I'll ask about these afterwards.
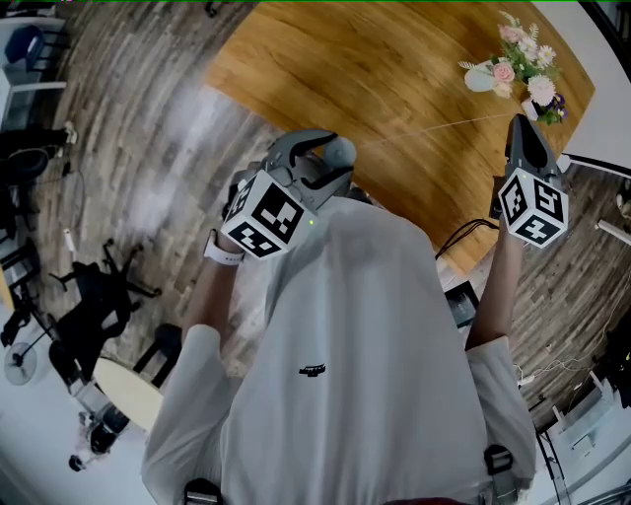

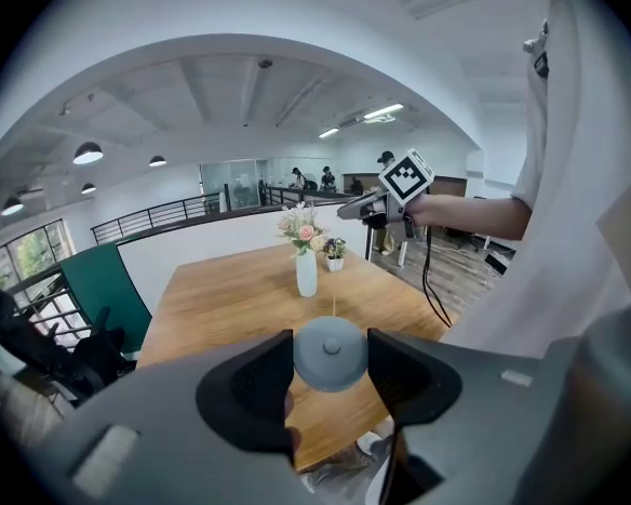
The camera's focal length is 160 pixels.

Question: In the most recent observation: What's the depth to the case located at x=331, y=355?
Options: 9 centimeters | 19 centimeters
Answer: 9 centimeters

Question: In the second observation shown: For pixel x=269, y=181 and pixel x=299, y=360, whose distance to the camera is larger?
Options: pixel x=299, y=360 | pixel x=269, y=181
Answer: pixel x=269, y=181

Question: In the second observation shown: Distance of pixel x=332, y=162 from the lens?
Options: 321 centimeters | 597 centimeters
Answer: 597 centimeters

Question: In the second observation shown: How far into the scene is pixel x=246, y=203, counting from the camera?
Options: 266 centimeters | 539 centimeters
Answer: 539 centimeters

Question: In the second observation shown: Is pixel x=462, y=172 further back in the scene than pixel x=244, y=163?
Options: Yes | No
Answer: No

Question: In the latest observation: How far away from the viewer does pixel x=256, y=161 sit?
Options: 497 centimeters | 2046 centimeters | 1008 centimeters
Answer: 497 centimeters

